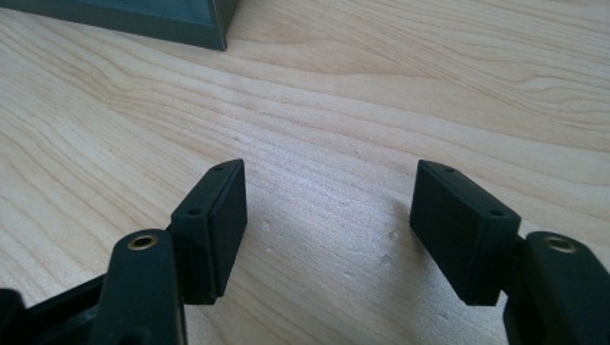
true distance the spot at x=584, y=204 to the spot at x=564, y=75 ... 2.6 in
true distance the spot at x=380, y=135 to the spot at x=209, y=245 ... 3.3 in
true distance the spot at x=589, y=121 to the spot at x=461, y=249 ... 4.2 in
depth of the spot at x=380, y=135 ... 4.9 in
closer to camera (the spot at x=471, y=268 vs the spot at x=564, y=75) ... The spot at x=471, y=268
the spot at x=209, y=245 depth estimate ... 2.6 in
the spot at x=461, y=249 camera range ... 2.8 in
